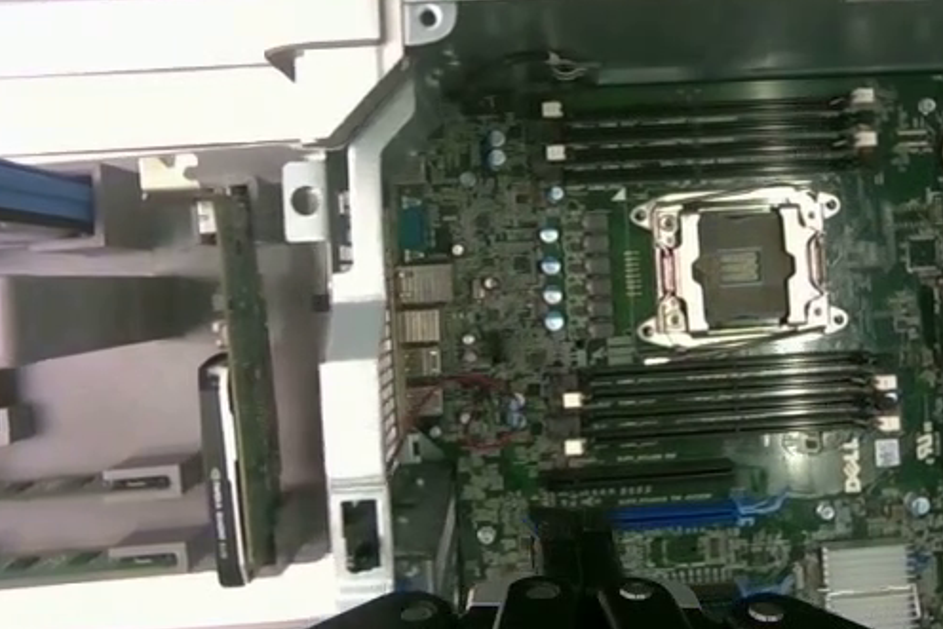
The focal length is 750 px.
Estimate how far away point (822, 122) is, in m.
0.362
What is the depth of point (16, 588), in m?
0.364
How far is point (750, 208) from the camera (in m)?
0.361
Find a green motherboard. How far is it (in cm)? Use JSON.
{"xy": [531, 276], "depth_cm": 36.0}
